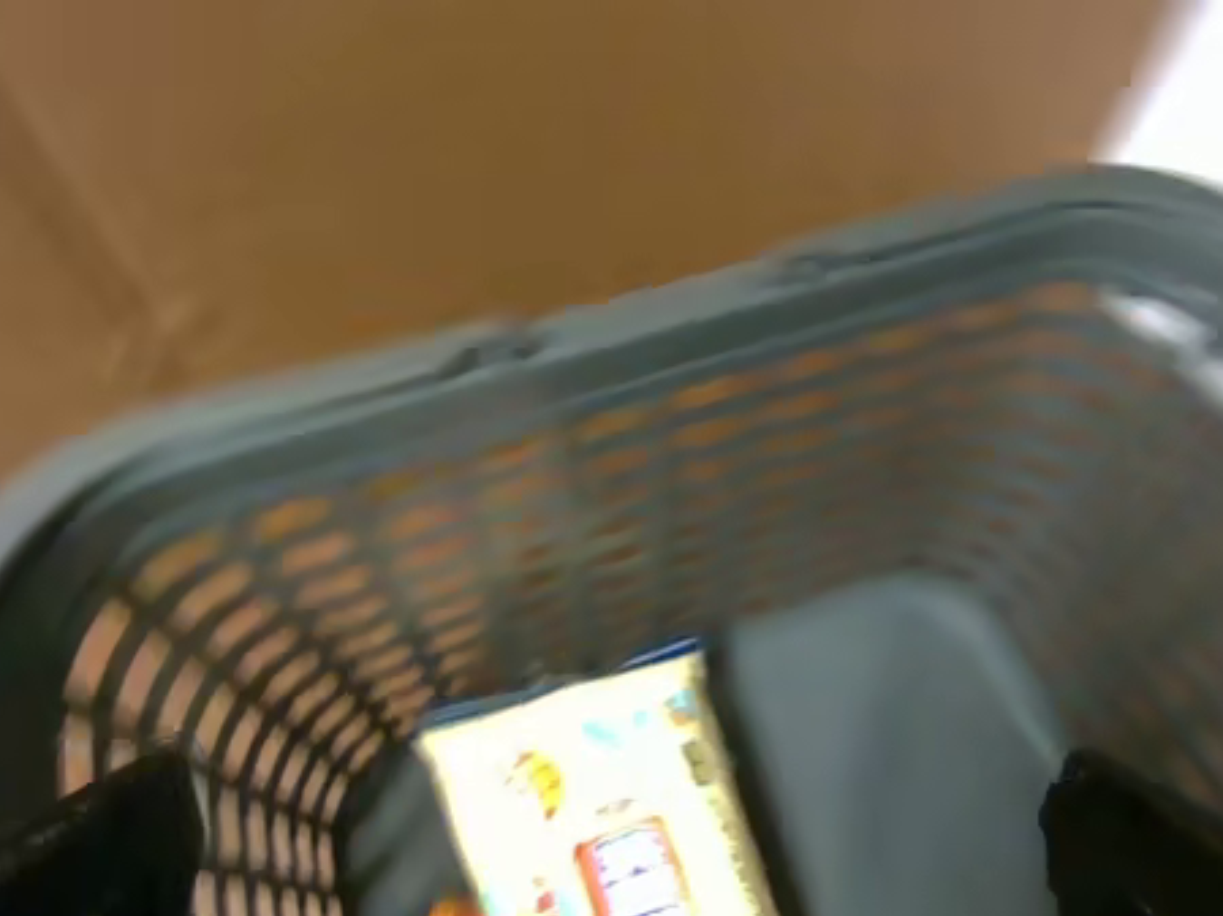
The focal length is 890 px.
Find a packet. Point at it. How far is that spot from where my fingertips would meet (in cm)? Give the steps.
Where the fingertips would meet: pixel (606, 803), depth ≈ 9.5 cm
Packet: pixel (582, 765), depth ≈ 38.0 cm
Forward = object depth - fingertip depth = 38.0 - 9.5 = 28.5 cm
Right of the fingertips ≈ -1.3 cm
Down from the fingertips ≈ 8.4 cm
Straight-line distance = √(forward² + right² + down²) = √(28.5² + (-1.3)² + 8.4²) = 29.7 cm
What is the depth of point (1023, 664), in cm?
44.7
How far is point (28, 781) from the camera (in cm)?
22.0
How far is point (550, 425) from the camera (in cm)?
28.9
